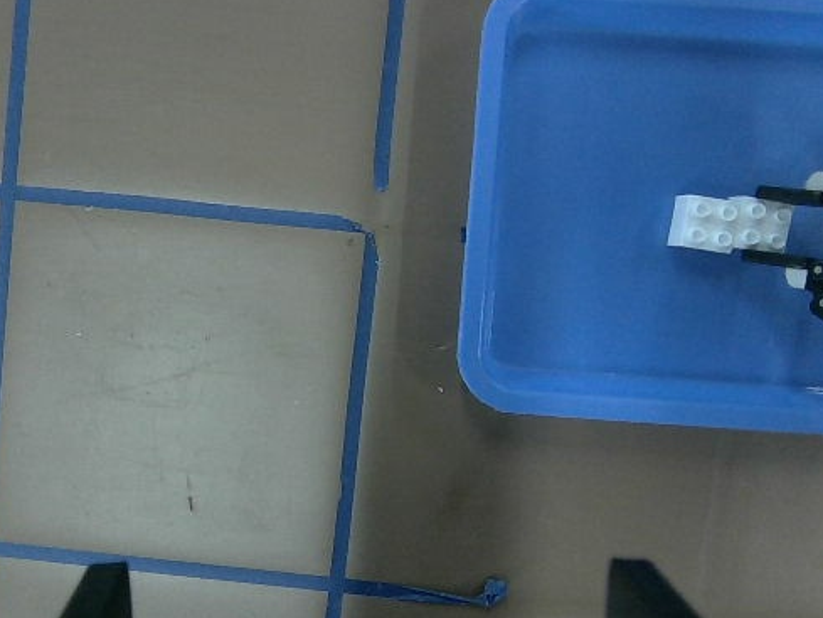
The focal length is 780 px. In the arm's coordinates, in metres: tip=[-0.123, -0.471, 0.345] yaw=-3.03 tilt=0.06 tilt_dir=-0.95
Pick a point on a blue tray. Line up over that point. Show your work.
Blue tray: pixel (631, 93)
Where the gripper would land: (348, 348)
Error right in the picture ≈ 0.182 m
Error up in the picture ≈ 0.162 m
Picture right, in the arm's axes = (cos(yaw), sin(yaw)) = (cos(-3.03), sin(-3.03)) = (-0.994, -0.111)
Picture up, in the arm's axes = (-sin(yaw), cos(yaw)) = (0.111, -0.994)
Move = error right × picture right + error up × picture up = 0.182 × (-0.994, -0.111) + 0.162 × (0.111, -0.994) = (-0.163, -0.181) m
New position = tip + move = (-0.123, -0.471) + (-0.163, -0.181) = (-0.286, -0.652) m
Distance to move = √((-0.163)² + (-0.181)²) = 0.244 m
Lined up before moving (within 0.02 m)? 0.244 ≥ 0.02, so no
